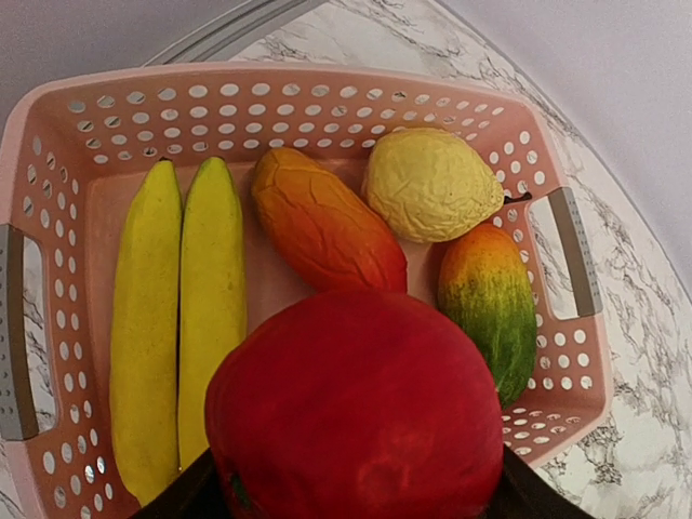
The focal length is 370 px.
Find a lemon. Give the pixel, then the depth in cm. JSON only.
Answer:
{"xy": [430, 184], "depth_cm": 18.1}

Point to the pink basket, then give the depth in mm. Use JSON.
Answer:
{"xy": [281, 92], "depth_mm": 160}

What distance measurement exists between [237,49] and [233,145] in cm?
11.3

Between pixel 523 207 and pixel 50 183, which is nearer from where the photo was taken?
pixel 50 183

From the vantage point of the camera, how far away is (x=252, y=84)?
0.150 meters

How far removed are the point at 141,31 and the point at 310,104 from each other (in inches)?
7.31

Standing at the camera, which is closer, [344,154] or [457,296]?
[457,296]

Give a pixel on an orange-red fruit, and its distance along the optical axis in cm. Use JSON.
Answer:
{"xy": [324, 227], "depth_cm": 17.4}

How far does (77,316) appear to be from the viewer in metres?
0.148

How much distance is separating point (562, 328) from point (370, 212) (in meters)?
0.142

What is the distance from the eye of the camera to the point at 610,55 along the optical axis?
28.9cm

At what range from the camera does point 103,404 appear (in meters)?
0.154

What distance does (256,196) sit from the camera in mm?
184

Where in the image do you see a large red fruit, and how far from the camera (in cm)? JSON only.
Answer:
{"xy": [357, 411], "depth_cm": 6.2}

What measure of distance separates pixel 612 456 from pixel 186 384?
39.6 centimetres

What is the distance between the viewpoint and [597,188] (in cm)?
35.2

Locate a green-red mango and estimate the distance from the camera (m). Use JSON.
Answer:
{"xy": [492, 303], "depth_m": 0.194}

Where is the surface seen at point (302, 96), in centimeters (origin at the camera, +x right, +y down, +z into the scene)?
(-2.5, -8.5, 16.8)

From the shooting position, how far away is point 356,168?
238mm

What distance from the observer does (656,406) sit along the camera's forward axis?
323mm

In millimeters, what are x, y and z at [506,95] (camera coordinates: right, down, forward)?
(96, -107, 197)

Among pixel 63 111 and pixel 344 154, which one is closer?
pixel 63 111
